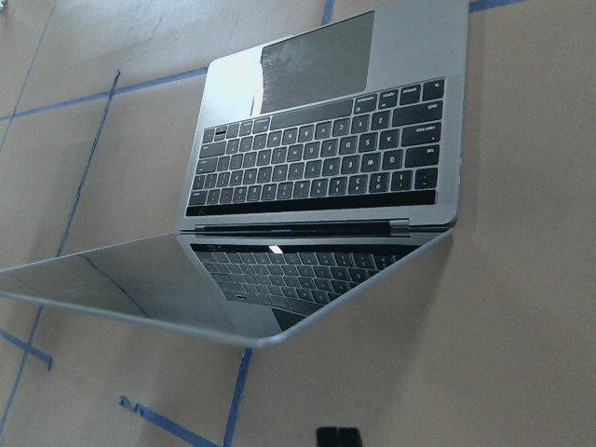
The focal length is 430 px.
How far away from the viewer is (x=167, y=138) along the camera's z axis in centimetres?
54.5

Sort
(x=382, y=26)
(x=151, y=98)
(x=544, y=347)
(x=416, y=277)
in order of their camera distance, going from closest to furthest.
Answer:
(x=544, y=347) < (x=416, y=277) < (x=382, y=26) < (x=151, y=98)

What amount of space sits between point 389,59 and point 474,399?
27.2 cm

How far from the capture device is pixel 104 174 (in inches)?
23.94

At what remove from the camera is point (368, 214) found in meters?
0.34

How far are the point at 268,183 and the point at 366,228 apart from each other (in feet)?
0.39

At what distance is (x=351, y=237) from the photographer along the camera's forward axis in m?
0.34

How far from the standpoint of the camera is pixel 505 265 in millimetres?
278

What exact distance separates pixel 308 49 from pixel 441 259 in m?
0.26

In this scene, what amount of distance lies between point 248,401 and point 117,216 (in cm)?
31.8

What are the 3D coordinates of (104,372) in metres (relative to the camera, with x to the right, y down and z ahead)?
(-0.216, 0.168, 0.479)

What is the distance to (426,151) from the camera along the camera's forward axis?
324 millimetres

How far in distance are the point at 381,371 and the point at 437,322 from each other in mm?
53

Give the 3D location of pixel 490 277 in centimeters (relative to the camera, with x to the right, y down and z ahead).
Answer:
(12.5, 3.6, 28.1)

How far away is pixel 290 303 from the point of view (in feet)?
0.58

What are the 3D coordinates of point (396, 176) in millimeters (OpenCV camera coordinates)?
(75, -35, 333)

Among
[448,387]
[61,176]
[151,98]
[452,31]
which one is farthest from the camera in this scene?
[61,176]

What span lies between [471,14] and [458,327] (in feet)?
0.81

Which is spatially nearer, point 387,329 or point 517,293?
point 517,293

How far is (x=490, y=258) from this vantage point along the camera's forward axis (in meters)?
0.28

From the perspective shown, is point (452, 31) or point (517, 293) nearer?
point (517, 293)

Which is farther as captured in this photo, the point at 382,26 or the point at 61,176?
the point at 61,176

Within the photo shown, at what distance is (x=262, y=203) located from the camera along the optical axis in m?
0.41
